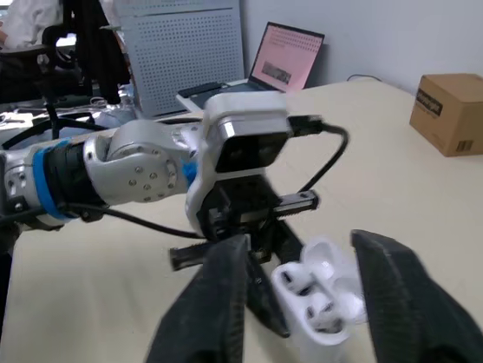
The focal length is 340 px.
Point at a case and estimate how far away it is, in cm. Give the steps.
Pixel: (316, 293)
Edge pixels: (303, 247), (342, 350)
Size in the image = √((342 − 303)² + (350 − 247)²) = 110 px
Real size ≈ 5.6 cm
Distance from the camera = focal length × real size / size in the image = 340 × 5.6 / 110 = 17.3 cm
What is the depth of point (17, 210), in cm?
25.1
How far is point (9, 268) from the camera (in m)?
0.37
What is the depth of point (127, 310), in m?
0.32
